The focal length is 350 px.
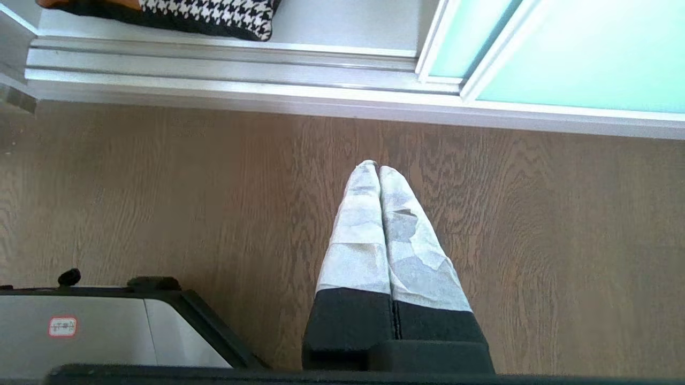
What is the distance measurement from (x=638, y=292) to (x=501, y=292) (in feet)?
0.908

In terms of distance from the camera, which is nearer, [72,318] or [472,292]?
[72,318]

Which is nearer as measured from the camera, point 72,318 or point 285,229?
point 72,318

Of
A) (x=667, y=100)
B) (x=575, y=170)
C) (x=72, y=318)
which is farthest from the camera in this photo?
(x=575, y=170)

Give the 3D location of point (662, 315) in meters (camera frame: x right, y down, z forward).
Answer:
(0.625, 0.241, 0.670)

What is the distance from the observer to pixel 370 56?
2.179 ft

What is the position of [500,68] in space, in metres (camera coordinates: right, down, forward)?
(0.236, -0.190, 0.520)

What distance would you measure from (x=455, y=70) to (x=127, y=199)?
26.83 inches

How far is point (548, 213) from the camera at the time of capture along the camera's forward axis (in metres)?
0.693

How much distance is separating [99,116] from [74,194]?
0.561 feet

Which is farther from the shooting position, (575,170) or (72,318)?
(575,170)

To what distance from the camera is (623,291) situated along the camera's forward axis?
675 mm

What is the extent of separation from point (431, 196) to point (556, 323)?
0.344 metres

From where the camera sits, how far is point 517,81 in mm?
562

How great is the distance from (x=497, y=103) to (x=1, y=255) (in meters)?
1.009

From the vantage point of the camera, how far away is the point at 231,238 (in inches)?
26.90

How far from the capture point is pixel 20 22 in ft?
2.104

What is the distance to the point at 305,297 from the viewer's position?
0.666 meters

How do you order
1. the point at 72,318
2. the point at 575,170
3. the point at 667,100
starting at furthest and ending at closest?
the point at 575,170 > the point at 667,100 > the point at 72,318

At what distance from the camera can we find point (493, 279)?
0.673m

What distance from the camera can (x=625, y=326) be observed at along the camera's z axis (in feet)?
2.184

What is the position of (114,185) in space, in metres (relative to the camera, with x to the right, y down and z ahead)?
(-0.471, -0.015, 0.699)

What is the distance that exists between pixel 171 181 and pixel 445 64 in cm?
57.4
